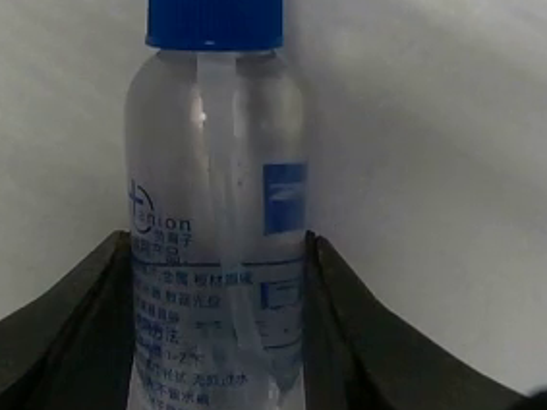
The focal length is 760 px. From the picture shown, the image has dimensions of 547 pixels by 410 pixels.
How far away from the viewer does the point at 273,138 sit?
123 mm

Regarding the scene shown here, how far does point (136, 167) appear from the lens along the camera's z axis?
0.127 m

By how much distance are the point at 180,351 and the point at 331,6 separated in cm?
6.7

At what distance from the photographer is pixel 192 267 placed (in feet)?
0.406

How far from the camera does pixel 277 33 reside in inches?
4.74

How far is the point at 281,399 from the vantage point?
13.6cm

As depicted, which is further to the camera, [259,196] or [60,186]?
[60,186]

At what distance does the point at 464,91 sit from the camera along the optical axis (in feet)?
0.467

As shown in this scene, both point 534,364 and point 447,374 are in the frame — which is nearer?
point 447,374

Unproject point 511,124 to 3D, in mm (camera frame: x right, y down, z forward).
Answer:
(45, -15, 144)

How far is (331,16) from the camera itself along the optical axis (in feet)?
0.454

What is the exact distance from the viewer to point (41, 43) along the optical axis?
0.140 metres

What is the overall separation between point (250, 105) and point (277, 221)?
2.0 cm

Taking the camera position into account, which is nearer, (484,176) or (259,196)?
(259,196)

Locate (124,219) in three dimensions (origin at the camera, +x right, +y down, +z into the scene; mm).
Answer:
(-30, 3, 151)

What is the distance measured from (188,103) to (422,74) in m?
0.048

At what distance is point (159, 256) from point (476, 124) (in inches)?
2.56
